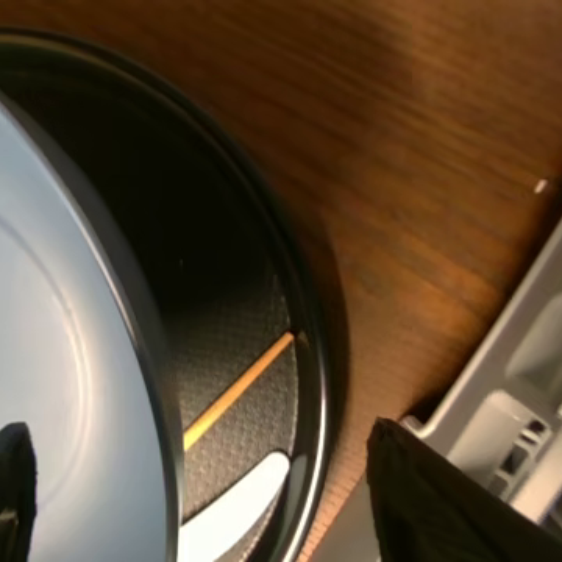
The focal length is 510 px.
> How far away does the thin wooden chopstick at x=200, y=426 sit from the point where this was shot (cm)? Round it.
About 25 centimetres.
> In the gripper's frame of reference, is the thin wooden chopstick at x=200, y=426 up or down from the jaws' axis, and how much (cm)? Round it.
Down: 10 centimetres.
